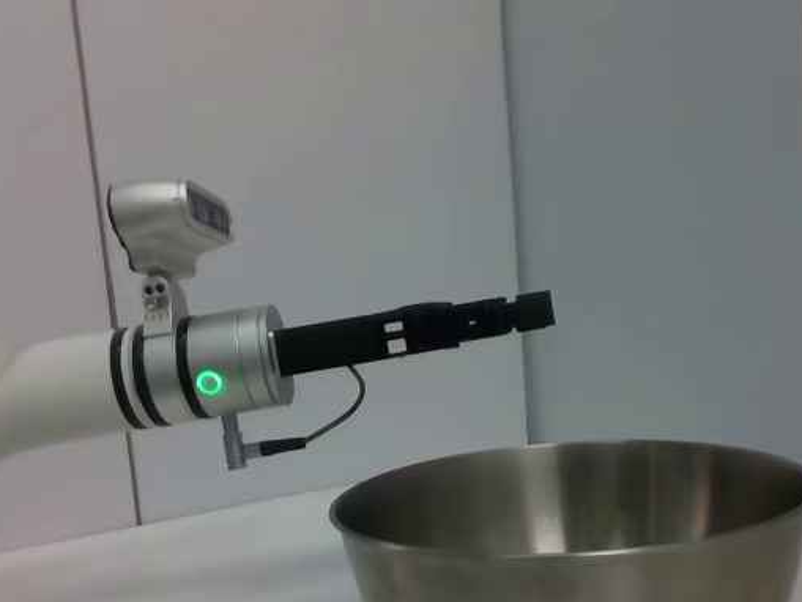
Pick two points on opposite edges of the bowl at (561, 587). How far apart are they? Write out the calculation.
True size: about 18.1 cm
Opposite edges: (360, 594), (795, 580)
Apparent size = sqrt((795 - 360)^2 + (594 - 580)^2) = 435 px
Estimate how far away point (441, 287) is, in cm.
95.6
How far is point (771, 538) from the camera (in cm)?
36.8
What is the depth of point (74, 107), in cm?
76.9
